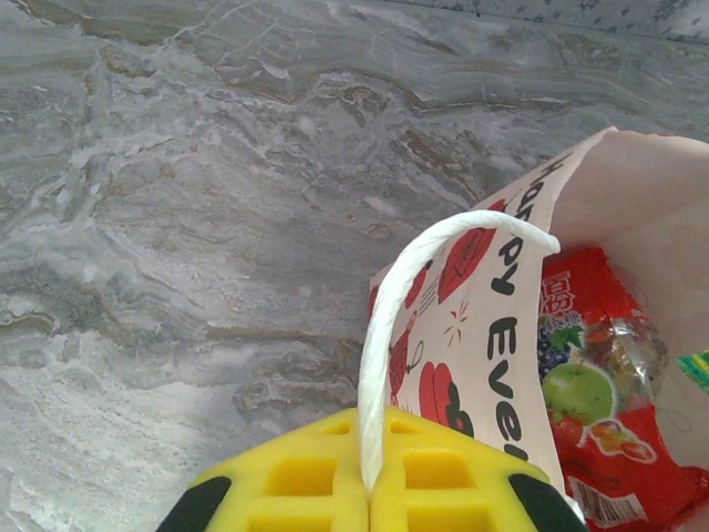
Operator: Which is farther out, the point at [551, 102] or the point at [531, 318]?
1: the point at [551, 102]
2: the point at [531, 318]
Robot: 1
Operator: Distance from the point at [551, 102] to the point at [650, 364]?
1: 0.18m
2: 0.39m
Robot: 2
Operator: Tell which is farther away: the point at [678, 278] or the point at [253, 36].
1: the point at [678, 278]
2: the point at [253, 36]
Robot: 2
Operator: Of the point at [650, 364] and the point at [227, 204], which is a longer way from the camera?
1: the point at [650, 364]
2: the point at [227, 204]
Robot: 2
